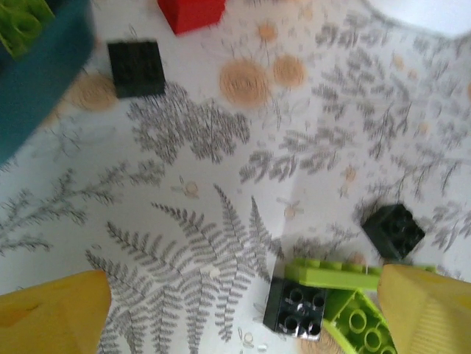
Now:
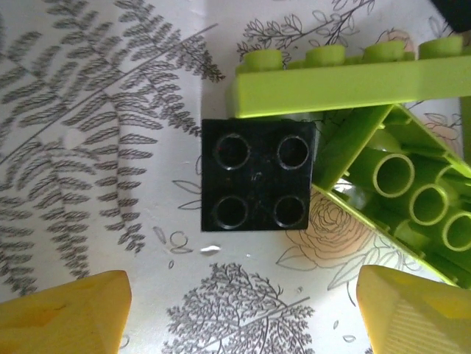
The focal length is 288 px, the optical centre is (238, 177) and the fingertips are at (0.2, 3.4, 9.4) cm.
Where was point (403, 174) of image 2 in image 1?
[361, 322]
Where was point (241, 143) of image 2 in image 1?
[299, 293]
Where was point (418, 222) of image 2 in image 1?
[368, 348]
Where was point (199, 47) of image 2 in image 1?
[277, 243]
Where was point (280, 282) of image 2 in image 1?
out of view
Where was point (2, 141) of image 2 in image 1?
[184, 268]
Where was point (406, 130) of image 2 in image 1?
[362, 301]
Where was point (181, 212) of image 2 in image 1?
[253, 321]
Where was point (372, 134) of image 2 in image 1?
[349, 300]
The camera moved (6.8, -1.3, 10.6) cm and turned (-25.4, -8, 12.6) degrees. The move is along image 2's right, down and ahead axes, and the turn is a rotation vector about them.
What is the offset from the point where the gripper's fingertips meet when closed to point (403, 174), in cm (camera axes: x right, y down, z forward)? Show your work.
In image 1: (361, 322)
Lens distortion: small
Corrected for the turn = (361, 322) rotated by (25.4, 8, -12.6) degrees = (413, 157)
Parallax in y = 157 − 174 = -17 px
Pixels from centre = 157 − 177 = -20 px
Depth = (focal length × move down − pixels from centre × move ahead) ÷ parallax = (288 × (-1.3) − (-20) × 10.6) ÷ (-17) = (-374.4 − (-212)) ÷ (-17) = -162.4 ÷ (-17) = 9.6 cm
Right of the camera = (x − centre x) × depth ÷ focal length = (403 − 238) × 9.6 ÷ 288 = 5.5 cm
Down from the camera = (y − centre y) × depth ÷ focal length = (174 − 177) × 9.6 ÷ 288 = -0.1 cm
From the fingertips = (right, down, depth) − fingertips = (5.5, -0.1, 9.6) − (0.2, 3.4, 9.4) = (5.3, -3.5, 0.2) cm
Between the fingers? no
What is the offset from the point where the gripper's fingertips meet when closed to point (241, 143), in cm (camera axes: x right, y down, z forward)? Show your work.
In image 1: (299, 293)
Lens distortion: small
Corrected for the turn = (299, 293) rotated by (25.4, 8, -12.6) degrees = (347, 142)
Parallax in x = 347 − 241 = 106 px
Pixels from centre = 347 − 238 = 109 px
Depth = (focal length × move right − pixels from centre × move ahead) ÷ parallax = (288 × 6.8 − 109 × 10.6) ÷ 106 = (1958.4 − 1155.4) ÷ 106 = 803 ÷ 106 = 7.6 cm
Right of the camera = (x − centre x) × depth ÷ focal length = (241 − 238) × 7.6 ÷ 288 = 0.1 cm
Down from the camera = (y − centre y) × depth ÷ focal length = (143 − 177) × 7.6 ÷ 288 = -0.9 cm
From the fingertips = (right, down, depth) − fingertips = (0.1, -0.9, 7.6) − (0.2, 3.4, 9.4) = (-0.1, -4.3, -1.8) cm
Between the fingers? no
